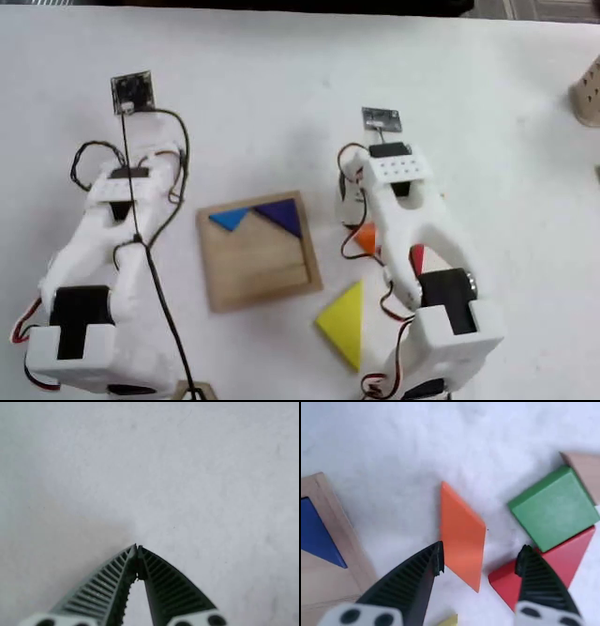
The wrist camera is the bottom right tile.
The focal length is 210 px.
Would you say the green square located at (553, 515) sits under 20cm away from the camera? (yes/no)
yes
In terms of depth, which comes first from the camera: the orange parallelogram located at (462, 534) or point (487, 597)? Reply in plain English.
The orange parallelogram located at (462, 534) is closer to the camera.
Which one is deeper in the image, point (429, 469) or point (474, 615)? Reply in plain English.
Point (474, 615) is the more distant one.
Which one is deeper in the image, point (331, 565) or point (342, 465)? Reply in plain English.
Point (331, 565) sits farther back.
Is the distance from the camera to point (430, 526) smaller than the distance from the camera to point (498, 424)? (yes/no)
no
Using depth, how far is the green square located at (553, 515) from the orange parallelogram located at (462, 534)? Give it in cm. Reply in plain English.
4.8cm
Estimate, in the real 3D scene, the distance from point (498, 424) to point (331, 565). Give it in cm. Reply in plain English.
About 12.8cm, straight-line.
